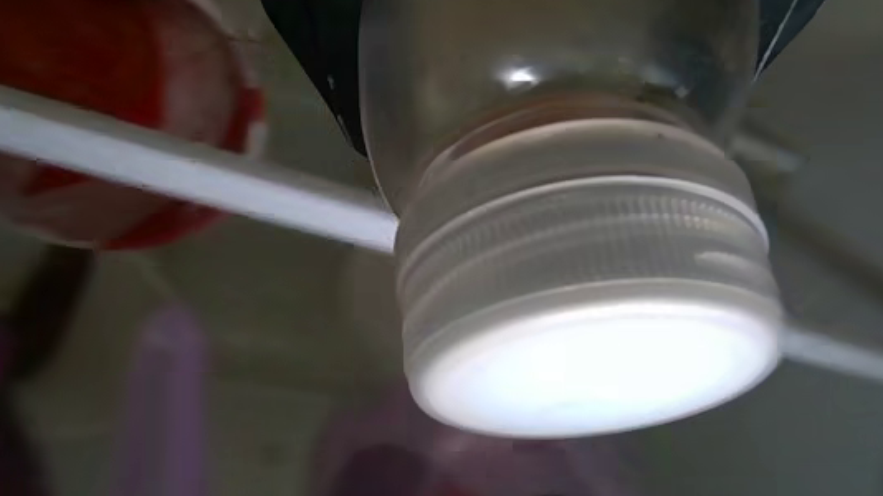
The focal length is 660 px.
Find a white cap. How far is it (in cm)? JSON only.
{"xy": [586, 288], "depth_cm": 5.5}
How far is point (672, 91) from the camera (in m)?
0.065
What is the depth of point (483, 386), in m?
0.064
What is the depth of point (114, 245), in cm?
22.0
